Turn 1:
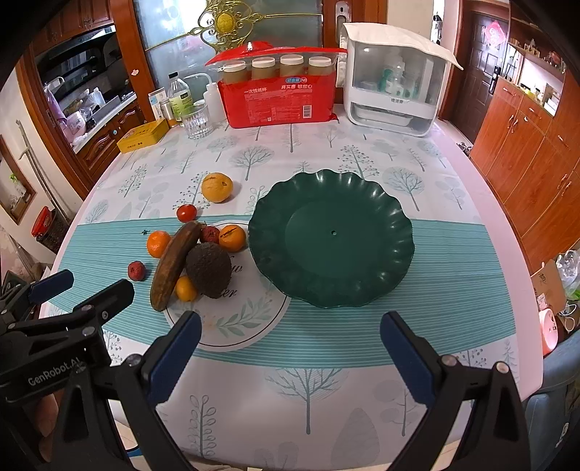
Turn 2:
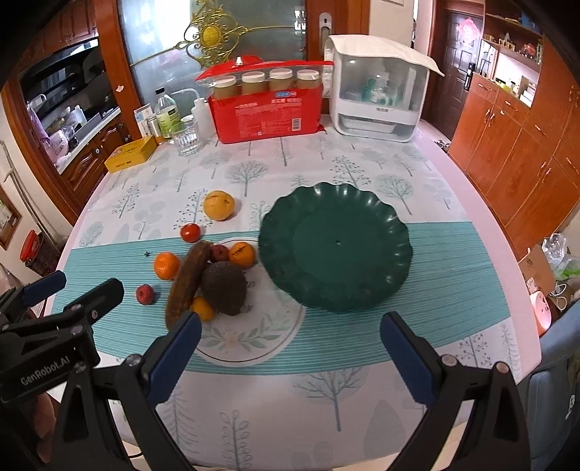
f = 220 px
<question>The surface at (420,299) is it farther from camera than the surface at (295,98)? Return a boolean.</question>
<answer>False</answer>
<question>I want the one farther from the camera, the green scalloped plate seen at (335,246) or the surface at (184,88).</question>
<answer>The surface at (184,88)</answer>
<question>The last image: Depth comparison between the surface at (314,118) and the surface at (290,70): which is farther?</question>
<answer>The surface at (314,118)</answer>
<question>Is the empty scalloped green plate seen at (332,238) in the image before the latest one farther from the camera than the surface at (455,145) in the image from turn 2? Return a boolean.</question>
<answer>False</answer>
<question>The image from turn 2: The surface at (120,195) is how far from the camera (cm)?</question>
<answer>~46.1 cm</answer>
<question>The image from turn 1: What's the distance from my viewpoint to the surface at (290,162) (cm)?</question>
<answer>~43.2 cm</answer>
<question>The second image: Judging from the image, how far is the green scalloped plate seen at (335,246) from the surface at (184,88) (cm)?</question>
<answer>~72.8 cm</answer>
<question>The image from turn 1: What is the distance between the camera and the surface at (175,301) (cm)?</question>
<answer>~28.4 cm</answer>
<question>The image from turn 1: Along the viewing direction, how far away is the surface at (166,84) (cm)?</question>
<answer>~53.5 cm</answer>
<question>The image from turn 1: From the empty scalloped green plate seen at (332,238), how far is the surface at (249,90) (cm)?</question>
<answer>~41.0 cm</answer>
